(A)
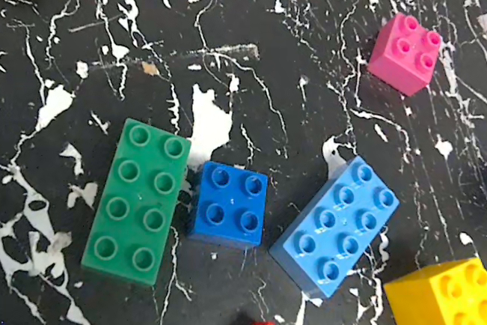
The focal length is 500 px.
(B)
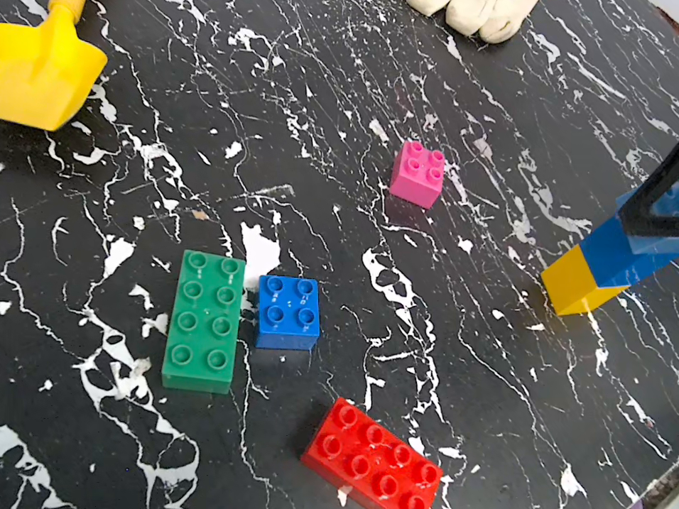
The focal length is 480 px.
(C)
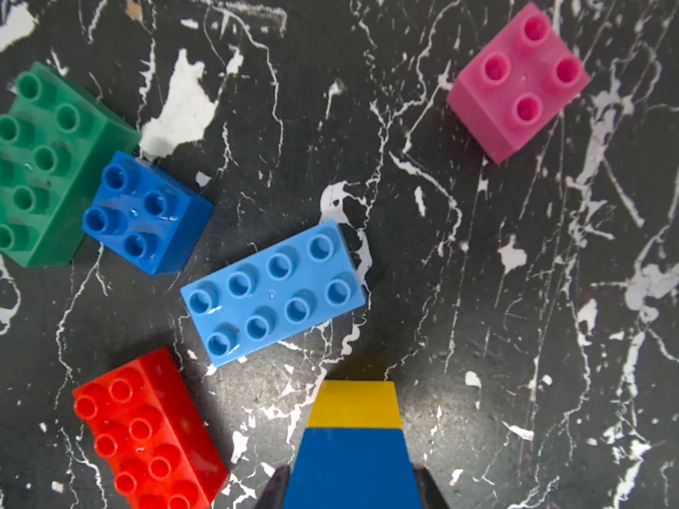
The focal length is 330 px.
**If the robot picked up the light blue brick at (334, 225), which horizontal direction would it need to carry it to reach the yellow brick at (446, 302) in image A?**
Right

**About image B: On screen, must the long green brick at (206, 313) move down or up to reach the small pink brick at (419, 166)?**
Up

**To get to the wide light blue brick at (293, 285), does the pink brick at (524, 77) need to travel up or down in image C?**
Down

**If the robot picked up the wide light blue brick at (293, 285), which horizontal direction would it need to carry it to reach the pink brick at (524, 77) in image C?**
Right

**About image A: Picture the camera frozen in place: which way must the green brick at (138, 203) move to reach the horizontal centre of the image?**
Right

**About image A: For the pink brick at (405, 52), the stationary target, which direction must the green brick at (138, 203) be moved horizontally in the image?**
Right

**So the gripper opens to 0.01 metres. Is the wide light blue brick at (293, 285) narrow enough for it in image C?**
No

